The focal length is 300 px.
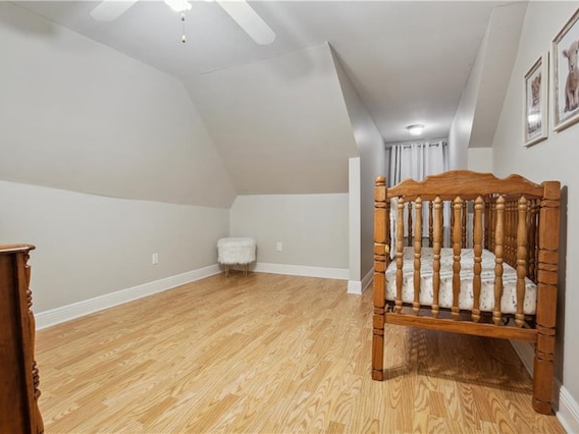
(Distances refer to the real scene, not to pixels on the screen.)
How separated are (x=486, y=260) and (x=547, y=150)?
77cm

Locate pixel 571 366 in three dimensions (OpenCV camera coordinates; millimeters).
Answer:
(1185, 627, 1256)

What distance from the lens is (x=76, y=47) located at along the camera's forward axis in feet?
6.64

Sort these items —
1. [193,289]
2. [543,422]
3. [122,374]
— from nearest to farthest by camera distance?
1. [543,422]
2. [122,374]
3. [193,289]

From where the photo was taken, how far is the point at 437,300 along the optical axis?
5.05ft

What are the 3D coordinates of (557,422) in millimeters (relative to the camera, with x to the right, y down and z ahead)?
(1137, 872, 1270)

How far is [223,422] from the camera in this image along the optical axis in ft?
4.25

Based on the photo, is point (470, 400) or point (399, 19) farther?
point (399, 19)

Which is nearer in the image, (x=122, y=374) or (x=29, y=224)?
(x=122, y=374)

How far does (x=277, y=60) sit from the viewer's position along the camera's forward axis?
2601mm

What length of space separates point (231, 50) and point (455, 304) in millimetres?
2390

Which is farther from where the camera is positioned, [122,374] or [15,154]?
[15,154]

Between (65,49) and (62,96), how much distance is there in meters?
0.31

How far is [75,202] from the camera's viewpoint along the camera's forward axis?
2.62 meters

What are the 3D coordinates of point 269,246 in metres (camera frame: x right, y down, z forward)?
(-0.30, 0.43, 4.46)

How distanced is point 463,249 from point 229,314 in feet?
7.08

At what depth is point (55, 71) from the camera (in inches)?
78.4

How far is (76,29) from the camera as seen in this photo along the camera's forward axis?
1.96 m

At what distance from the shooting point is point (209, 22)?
2.03m

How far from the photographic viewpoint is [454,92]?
323 cm

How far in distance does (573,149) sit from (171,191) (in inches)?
135

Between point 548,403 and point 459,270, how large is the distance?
0.66 m

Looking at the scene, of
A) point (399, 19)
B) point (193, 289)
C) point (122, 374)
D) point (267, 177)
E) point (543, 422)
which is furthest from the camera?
point (267, 177)
